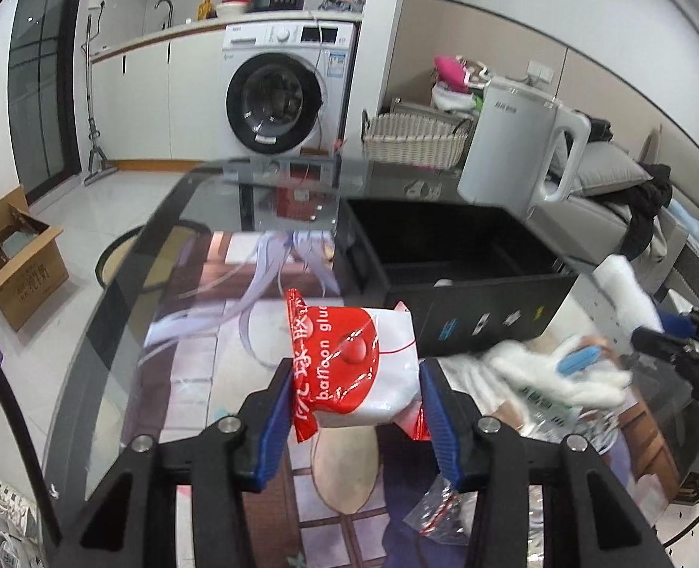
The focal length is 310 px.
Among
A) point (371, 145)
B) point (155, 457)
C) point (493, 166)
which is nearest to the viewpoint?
point (155, 457)

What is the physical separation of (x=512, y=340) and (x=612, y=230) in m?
1.39

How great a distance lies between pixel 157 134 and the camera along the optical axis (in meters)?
1.42

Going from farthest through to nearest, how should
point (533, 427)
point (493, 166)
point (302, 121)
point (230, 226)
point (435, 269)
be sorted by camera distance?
point (302, 121), point (493, 166), point (230, 226), point (435, 269), point (533, 427)

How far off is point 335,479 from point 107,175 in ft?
7.71

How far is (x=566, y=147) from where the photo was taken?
41.74 inches

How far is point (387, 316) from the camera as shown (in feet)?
0.41

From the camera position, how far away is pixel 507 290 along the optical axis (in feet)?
0.60

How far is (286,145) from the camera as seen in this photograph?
1225 mm

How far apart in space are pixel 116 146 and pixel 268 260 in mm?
2107

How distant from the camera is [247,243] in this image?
0.31m

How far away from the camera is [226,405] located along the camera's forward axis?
17.2 centimetres

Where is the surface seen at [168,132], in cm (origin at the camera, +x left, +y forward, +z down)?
(105.9, 140.6, -87.6)

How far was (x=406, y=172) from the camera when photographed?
556 mm

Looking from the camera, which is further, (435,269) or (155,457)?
(435,269)

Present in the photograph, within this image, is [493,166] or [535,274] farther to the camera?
[493,166]

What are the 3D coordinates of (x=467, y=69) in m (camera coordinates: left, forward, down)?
(-0.604, 1.237, -1.128)

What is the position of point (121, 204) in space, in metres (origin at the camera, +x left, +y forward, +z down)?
(1.212, 1.263, -0.419)

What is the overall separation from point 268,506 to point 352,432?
0.07 metres

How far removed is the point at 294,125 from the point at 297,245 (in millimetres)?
1073

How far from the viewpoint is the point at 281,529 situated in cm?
11.9

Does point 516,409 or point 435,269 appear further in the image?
point 435,269

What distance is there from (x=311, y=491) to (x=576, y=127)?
53.7 centimetres
